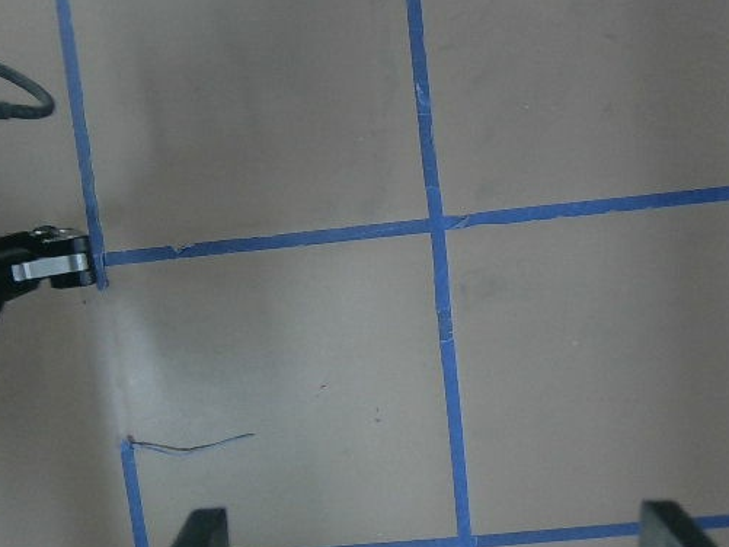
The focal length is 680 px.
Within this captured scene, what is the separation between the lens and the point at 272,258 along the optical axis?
0.488 meters

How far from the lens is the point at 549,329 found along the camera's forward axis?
0.482 m

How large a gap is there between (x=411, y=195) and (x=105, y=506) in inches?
12.97

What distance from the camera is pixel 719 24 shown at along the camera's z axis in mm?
450

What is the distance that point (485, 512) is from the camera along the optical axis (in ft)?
1.644

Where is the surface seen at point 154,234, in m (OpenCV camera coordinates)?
(-0.151, -0.028, 0.491)

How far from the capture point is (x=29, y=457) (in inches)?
20.35

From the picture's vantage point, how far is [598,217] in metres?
0.470

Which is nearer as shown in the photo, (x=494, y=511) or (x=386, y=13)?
(x=386, y=13)

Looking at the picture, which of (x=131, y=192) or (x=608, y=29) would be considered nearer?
(x=608, y=29)

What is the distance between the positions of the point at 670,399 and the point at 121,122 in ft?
1.439

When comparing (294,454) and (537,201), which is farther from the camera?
(294,454)

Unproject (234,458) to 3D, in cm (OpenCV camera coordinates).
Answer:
(-9.7, 13.9, 50.8)

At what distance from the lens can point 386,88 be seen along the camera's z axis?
1.537 ft

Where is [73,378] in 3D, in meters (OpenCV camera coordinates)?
(-0.216, 0.078, 0.507)

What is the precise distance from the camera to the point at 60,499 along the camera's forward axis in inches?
20.46

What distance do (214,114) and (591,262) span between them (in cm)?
28.5

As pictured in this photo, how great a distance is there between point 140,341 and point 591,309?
32.8 centimetres

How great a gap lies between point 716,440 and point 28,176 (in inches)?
20.94

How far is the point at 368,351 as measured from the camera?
49.2 centimetres

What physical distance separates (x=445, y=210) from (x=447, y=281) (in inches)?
2.00
